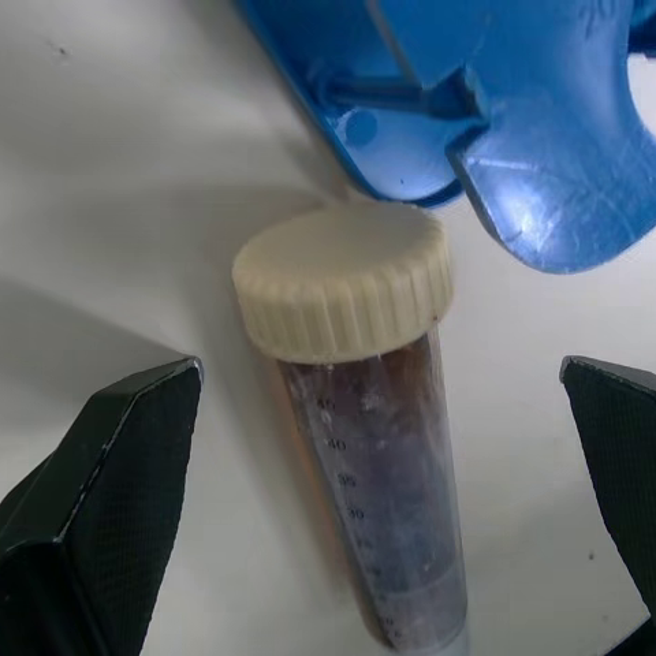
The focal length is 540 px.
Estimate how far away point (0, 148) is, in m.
0.082
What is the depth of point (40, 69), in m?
0.080
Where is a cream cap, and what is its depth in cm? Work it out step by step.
Position in the image: (346, 279)
Edges: (241, 311), (449, 254)
Size in pixels = √((449 − 241)² + (311 − 254)²) = 216 px
Real size ≈ 3.5 cm
Distance = focal length × real size ÷ size in pixels = 540 × 3.5 ÷ 216 = 8.8 cm
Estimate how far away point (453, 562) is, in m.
0.123
